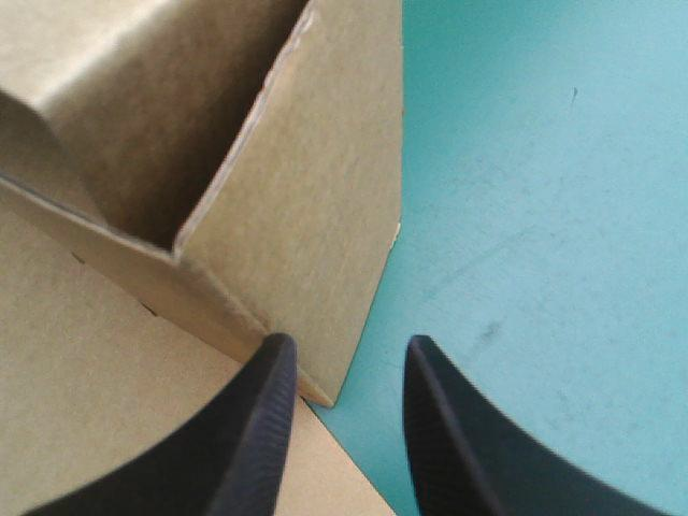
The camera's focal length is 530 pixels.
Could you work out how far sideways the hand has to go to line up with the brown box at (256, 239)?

It's 1.8cm to the left.

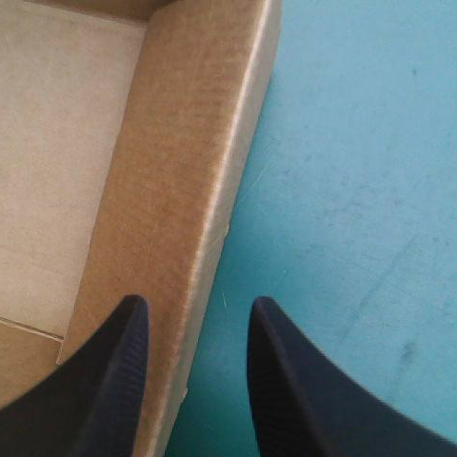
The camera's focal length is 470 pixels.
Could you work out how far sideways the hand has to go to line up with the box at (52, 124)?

It's 8.2cm to the left.

